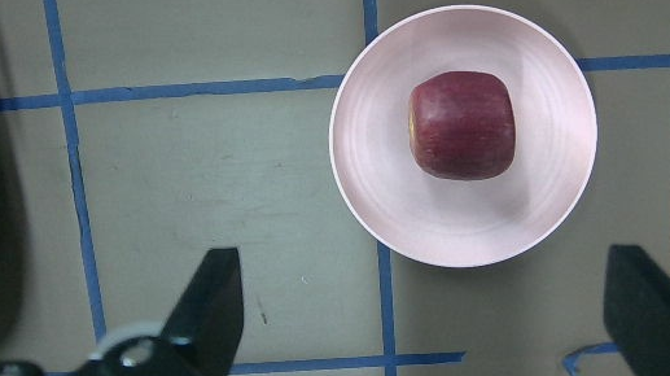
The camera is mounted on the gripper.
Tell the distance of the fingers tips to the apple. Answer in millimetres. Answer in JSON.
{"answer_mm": 236}
